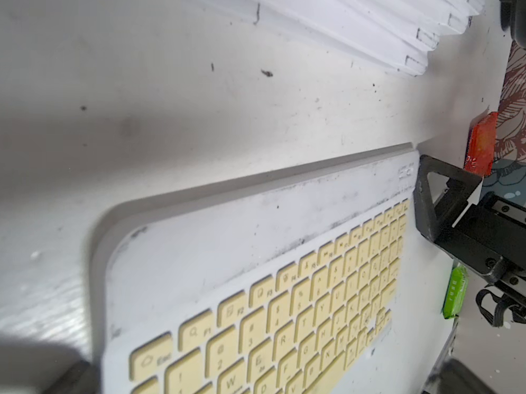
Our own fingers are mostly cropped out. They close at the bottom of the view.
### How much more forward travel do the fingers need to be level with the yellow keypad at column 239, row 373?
About 30 millimetres along the axis.

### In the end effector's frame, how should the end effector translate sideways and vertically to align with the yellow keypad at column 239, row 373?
It's 10 millimetres left and 42 millimetres down.

